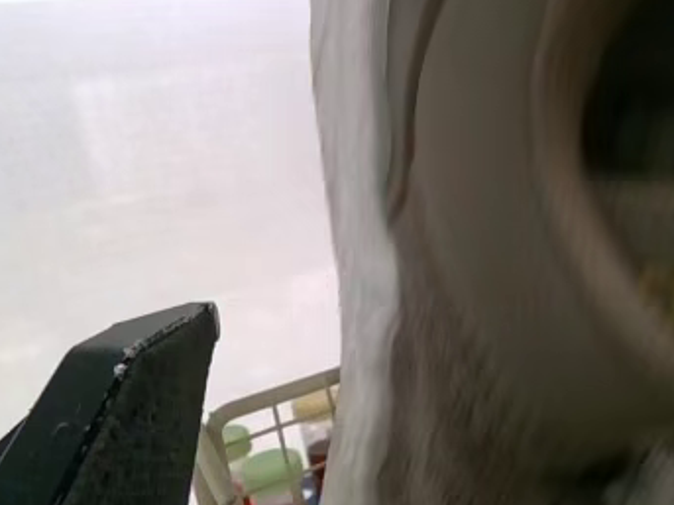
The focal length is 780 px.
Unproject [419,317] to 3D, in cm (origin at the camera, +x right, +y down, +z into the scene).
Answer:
(1.1, 0.9, 10.3)

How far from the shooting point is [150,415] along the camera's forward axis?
0.080 meters

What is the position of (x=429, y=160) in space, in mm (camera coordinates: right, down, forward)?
(12, -12, 103)

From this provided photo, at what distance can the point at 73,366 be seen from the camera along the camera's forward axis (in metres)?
0.078

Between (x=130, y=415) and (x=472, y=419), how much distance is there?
0.045 m

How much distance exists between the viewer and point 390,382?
4.21 inches

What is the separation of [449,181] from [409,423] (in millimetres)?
34

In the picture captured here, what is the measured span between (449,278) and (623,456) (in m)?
0.032

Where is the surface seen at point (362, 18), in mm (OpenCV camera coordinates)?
(4, -37, 124)

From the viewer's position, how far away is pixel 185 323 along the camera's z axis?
0.306 feet

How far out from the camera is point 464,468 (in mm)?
102

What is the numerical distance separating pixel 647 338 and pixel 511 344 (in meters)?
0.016

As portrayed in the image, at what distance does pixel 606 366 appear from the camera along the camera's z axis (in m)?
0.084

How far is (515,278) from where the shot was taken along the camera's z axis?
8.8 cm

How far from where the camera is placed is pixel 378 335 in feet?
0.364

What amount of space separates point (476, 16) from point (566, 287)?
1.30 inches

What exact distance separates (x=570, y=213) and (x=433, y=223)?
0.079 ft

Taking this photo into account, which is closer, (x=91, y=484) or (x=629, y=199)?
(x=91, y=484)

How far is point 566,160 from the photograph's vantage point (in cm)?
8.1
